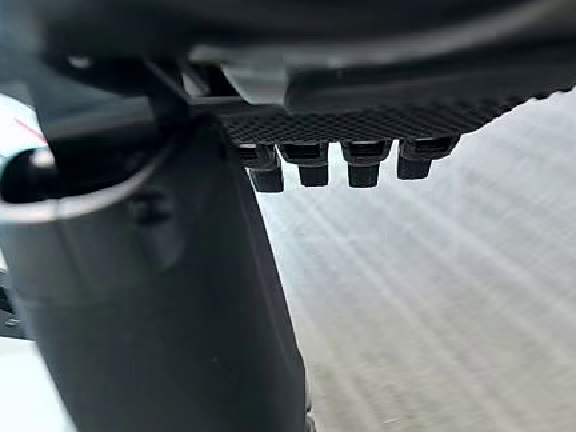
How far from the camera would you say pixel (112,199) is in cm?
5.0 cm
Which object has the greater depth, pixel (423,94) or pixel (404,366)?
pixel (404,366)
how far pixel (423,94) from pixel (535,190)
Give it in cm.
73.0 cm
In this picture, how far from the camera is pixel (411,31) in cm?
5.1 cm
What's the range from the camera to pixel (535,190) in cm?
66.3 cm
